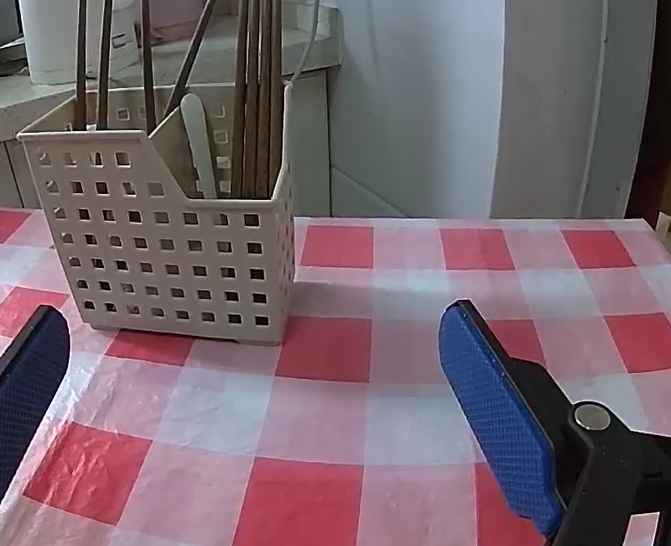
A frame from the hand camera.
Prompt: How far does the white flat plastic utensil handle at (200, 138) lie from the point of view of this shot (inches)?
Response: 12.3 in.

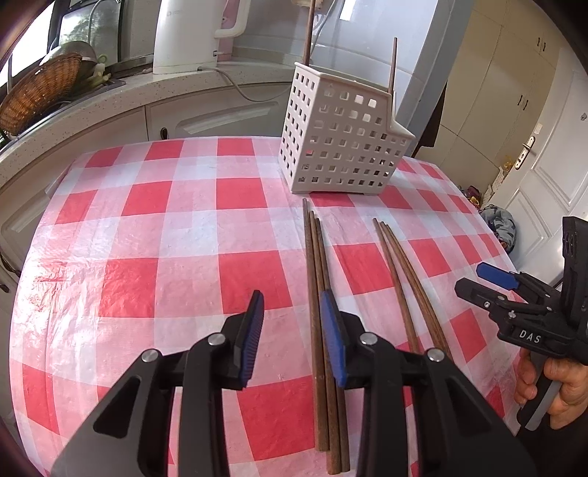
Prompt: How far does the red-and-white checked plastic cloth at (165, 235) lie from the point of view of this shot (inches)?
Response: 7.7 in.

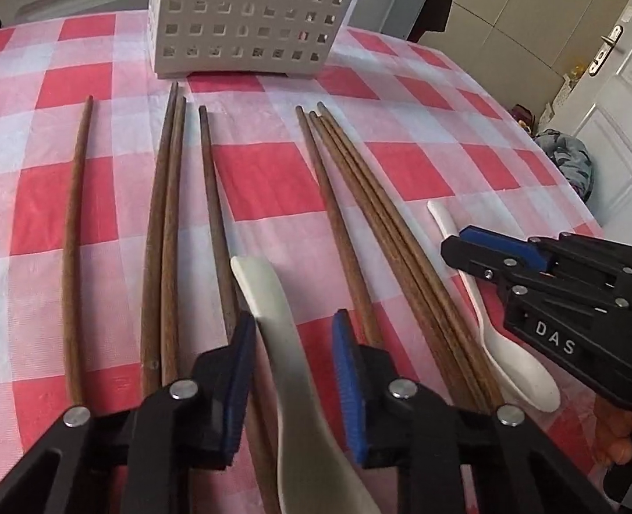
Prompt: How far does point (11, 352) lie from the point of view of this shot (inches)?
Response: 3.9 in.

